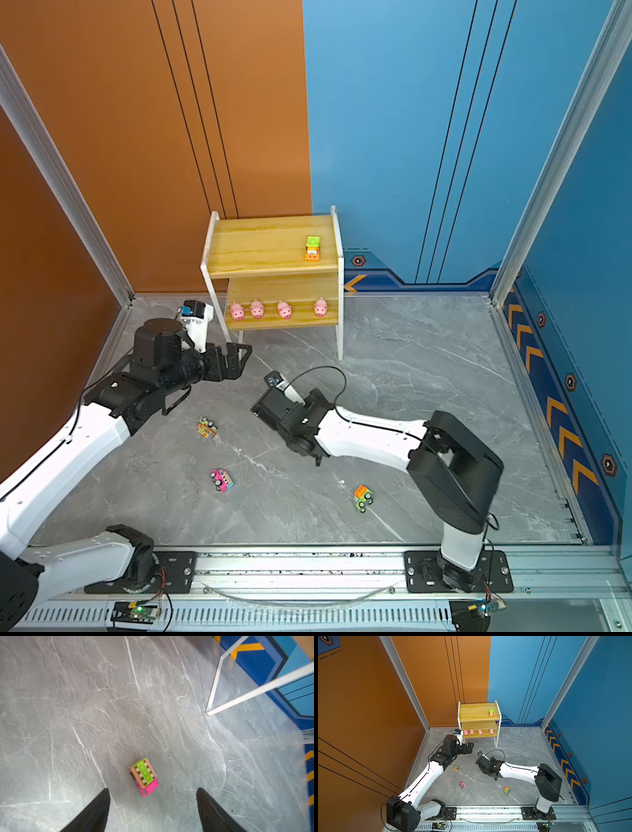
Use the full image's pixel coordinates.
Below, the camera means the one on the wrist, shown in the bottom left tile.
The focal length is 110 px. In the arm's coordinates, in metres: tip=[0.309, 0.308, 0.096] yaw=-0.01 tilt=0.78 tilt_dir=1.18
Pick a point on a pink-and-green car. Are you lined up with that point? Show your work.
Pink-and-green car: at (144, 777)
Going straight down, the gripper lands at: (137, 782)
Error right in the picture ~ 0.009 m
Error up in the picture ~ 0.005 m
Picture right, in the arm's axes = (cos(yaw), sin(yaw)) = (cos(-0.01), sin(-0.01)) = (1.000, -0.010)
Picture up, in the arm's axes = (-sin(yaw), cos(yaw)) = (0.010, 1.000)
Move = error right * picture right + error up * picture up = 0.009 * (1.000, -0.010) + 0.005 * (0.010, 1.000) = (0.009, 0.005) m
Target = tip + move = (0.309, 0.308) + (0.009, 0.005) = (0.318, 0.313) m
Length of the move = sqrt(0.009**2 + 0.005**2) = 0.010 m
Lined up (within 0.02 m)? 0.010 < 0.02, so yes
